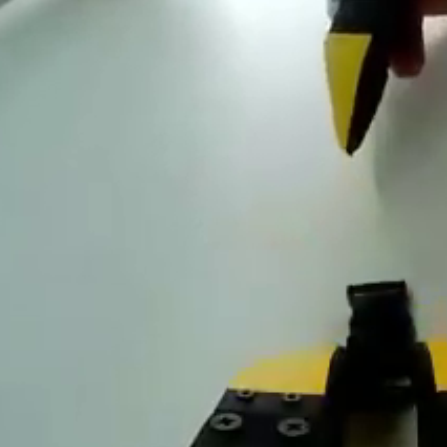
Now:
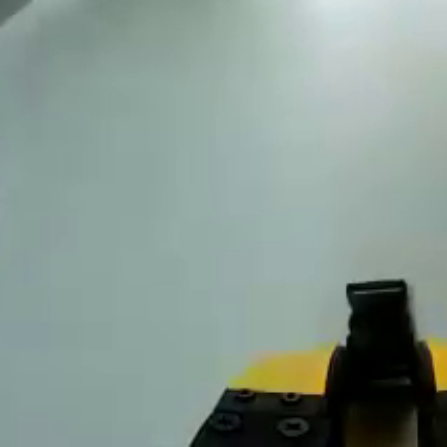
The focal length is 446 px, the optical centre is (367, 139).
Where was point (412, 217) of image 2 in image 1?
[87, 238]
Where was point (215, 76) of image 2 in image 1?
[51, 110]
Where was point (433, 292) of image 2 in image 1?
[69, 296]
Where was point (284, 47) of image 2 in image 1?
[103, 88]
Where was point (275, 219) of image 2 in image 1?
[23, 227]
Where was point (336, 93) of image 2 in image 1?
[106, 132]
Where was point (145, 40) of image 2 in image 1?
[33, 71]
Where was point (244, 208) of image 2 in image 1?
[14, 217]
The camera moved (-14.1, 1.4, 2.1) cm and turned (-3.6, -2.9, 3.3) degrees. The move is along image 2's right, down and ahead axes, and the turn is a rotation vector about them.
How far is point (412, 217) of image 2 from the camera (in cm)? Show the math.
Same point in image 1: (87, 238)
Lens distortion: too large to triangulate
Estimated depth: about 16.9 cm
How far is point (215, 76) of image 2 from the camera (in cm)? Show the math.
Same point in image 1: (51, 110)
Lens distortion: too large to triangulate
Estimated depth: about 28.5 cm
